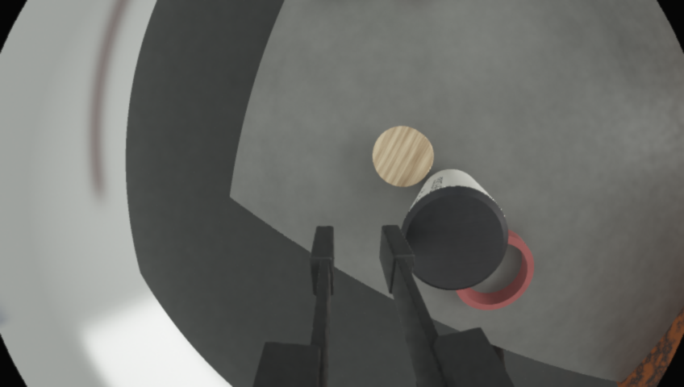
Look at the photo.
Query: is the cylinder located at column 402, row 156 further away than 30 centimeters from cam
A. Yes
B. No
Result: B
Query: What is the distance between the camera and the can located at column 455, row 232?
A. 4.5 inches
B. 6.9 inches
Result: A
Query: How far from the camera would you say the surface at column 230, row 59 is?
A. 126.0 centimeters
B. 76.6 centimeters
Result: A
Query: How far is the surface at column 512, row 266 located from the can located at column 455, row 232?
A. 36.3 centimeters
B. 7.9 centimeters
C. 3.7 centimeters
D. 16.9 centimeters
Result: D
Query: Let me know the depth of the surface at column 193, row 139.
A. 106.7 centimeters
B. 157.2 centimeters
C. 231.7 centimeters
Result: B
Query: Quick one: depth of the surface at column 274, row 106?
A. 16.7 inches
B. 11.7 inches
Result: B
